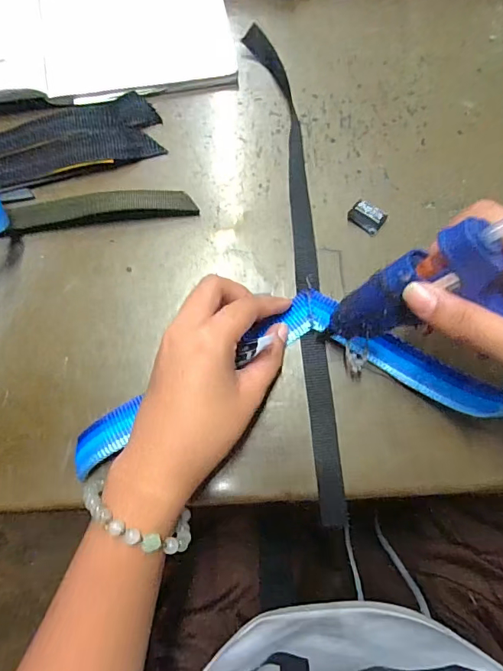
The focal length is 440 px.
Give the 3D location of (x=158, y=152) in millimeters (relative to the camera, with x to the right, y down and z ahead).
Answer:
(-69, -137, 331)

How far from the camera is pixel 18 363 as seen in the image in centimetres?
29.3

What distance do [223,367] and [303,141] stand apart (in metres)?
0.198

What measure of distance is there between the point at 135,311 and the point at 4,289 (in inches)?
3.71

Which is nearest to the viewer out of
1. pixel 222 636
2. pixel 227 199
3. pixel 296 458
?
pixel 296 458

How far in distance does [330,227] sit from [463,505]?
321 millimetres

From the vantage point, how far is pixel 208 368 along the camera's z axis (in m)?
0.234

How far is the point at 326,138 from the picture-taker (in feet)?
1.103

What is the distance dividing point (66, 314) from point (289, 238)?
0.163 m

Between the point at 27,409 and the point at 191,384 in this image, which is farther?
the point at 27,409

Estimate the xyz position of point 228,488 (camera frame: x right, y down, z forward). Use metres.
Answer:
(-0.015, 0.098, 0.283)

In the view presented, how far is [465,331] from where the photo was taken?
203mm

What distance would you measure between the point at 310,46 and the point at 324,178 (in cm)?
11.9

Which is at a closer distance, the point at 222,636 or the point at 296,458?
the point at 296,458

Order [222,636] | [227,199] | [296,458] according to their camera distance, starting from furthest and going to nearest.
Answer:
[222,636], [227,199], [296,458]

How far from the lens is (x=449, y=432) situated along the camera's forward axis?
0.288 metres

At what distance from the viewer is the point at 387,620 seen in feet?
1.150

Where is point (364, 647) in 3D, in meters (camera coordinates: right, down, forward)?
(0.081, 0.225, 0.318)

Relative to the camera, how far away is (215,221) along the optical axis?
0.319m

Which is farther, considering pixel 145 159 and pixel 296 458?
pixel 145 159

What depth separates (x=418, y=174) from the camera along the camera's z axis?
33.0 centimetres

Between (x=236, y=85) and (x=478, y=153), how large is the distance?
0.633 ft

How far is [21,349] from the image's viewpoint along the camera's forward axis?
0.295 metres
